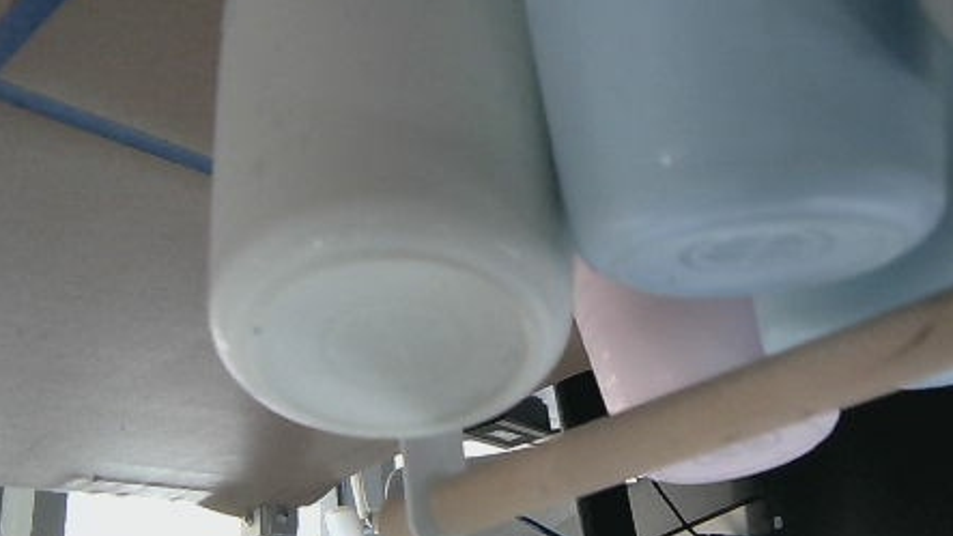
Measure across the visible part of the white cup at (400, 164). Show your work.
Physical size ≈ 5.3 cm
Opposite edges: (216, 164), (549, 164)
Size in pixels = 549 - 216 = 333 px
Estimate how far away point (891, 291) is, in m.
0.189
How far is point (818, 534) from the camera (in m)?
0.643
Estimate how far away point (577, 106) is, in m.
0.144
